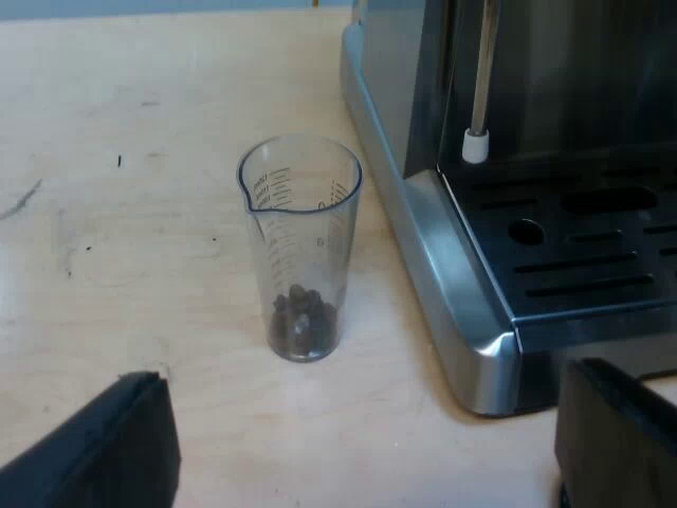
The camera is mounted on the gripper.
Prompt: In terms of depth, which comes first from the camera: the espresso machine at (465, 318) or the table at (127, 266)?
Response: espresso machine

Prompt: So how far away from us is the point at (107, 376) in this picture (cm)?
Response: 32.5

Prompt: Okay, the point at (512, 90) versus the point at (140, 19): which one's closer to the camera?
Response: point at (512, 90)

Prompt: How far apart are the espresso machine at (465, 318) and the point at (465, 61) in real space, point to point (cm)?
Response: 12.6

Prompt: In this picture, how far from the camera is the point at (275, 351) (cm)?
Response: 33.7

